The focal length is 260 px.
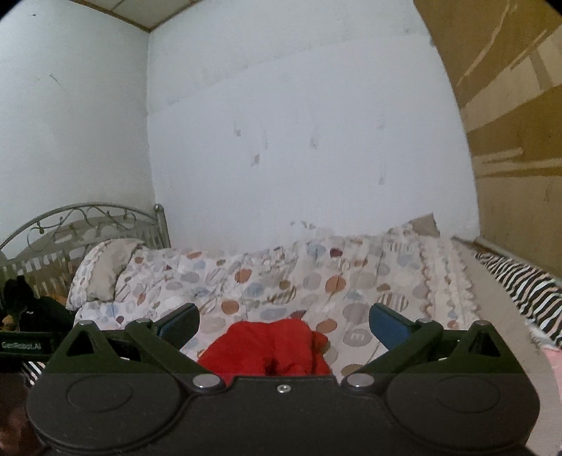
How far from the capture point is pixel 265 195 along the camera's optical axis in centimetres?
172.6

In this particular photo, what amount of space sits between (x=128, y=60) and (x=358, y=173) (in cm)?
225.0

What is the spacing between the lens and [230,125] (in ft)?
5.629

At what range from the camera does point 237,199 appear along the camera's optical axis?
1799 mm

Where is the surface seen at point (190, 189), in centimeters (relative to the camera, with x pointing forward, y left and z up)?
(191.3, 72.5, 40.4)

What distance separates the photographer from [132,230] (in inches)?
67.91

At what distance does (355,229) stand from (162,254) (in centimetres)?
110.7

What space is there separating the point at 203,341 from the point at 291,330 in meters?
0.257

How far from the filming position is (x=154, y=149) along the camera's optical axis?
1972mm

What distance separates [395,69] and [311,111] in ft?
2.082

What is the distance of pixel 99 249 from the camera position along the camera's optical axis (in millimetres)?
1019

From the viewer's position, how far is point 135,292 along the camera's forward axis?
33.94 inches

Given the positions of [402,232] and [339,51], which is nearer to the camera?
[402,232]

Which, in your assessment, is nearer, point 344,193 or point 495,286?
point 495,286

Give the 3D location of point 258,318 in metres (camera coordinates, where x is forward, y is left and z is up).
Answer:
(0.652, 0.067, -0.196)

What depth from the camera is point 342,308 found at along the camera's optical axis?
593 mm

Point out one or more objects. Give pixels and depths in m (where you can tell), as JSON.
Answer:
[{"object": "metal headboard", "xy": [87, 220], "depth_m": 1.362}, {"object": "zebra-striped cloth", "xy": [519, 284]}]

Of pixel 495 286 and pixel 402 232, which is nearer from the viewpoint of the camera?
pixel 495 286
